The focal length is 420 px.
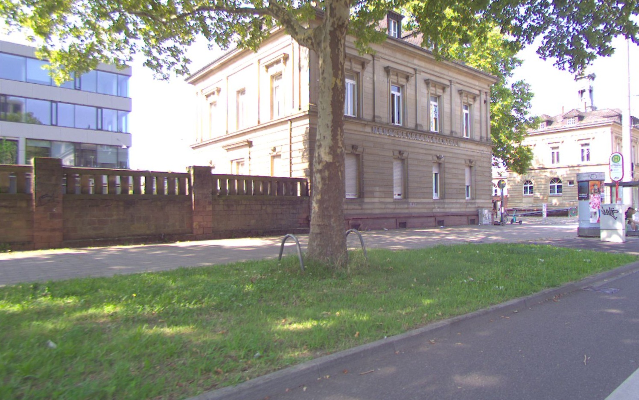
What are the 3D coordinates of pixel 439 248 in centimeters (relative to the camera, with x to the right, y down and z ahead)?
(343, 132, 1203)

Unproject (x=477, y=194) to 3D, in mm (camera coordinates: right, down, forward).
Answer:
(10303, -326, 27313)

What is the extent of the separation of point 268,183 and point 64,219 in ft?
24.0

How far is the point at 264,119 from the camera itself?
21952mm

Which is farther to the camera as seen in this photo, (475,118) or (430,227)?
(475,118)

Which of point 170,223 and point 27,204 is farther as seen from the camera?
point 170,223

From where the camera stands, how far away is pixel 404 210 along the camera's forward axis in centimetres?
2267

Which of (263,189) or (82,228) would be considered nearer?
(82,228)

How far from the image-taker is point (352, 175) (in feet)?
67.9

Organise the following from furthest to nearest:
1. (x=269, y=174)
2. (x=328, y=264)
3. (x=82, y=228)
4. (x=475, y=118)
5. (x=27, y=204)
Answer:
1. (x=475, y=118)
2. (x=269, y=174)
3. (x=82, y=228)
4. (x=27, y=204)
5. (x=328, y=264)

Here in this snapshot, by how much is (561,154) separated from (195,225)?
171 feet

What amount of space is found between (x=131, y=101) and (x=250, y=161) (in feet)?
99.5

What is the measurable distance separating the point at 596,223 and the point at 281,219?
13688 mm

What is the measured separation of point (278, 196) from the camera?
17.7m

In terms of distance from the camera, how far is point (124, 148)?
46394mm

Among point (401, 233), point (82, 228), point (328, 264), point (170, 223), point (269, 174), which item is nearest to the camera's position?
point (328, 264)

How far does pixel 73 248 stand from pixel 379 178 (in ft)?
45.4

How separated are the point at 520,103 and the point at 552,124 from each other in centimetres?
1900

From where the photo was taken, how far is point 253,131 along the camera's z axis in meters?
22.5

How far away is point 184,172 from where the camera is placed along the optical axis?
50.2ft

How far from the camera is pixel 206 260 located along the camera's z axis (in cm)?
1013

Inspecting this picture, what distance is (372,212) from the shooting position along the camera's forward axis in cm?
2109

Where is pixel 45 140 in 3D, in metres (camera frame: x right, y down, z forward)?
(-26.69, -5.60, 41.97)
